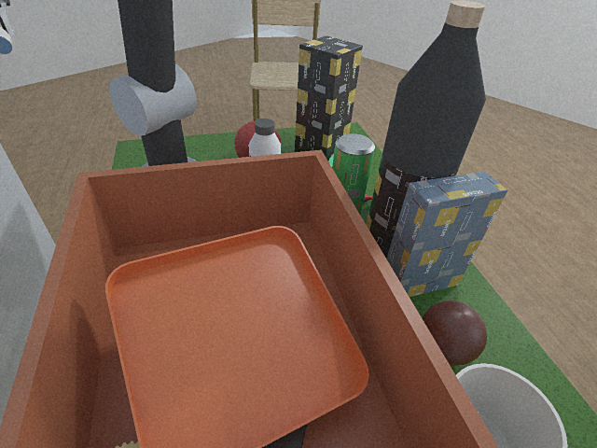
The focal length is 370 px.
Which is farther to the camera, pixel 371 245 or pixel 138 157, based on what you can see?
pixel 138 157

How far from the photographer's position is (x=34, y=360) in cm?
26.1

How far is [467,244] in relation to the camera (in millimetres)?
430

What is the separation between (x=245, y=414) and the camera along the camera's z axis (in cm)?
31.6

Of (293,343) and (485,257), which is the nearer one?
(293,343)

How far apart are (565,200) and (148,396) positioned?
2627 millimetres

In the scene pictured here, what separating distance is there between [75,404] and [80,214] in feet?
0.603

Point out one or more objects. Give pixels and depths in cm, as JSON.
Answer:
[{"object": "box", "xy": [442, 230], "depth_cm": 39.7}, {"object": "ball", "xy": [456, 330], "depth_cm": 36.6}, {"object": "bottle", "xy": [430, 118], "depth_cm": 35.7}]

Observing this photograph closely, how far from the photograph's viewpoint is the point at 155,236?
50.8 centimetres

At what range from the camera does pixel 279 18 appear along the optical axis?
2.298m

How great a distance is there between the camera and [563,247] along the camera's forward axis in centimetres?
192.2

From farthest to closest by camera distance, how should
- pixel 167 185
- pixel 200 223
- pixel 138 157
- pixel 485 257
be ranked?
pixel 485 257, pixel 138 157, pixel 200 223, pixel 167 185

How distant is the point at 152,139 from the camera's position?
52.7 cm

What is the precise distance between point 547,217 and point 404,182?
2.134 m

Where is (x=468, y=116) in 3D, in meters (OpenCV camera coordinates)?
(0.164, -0.104, 0.356)

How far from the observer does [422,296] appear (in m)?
0.473

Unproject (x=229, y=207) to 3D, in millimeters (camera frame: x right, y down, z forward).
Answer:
(-95, -23, 509)

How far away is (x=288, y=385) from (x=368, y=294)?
0.117m
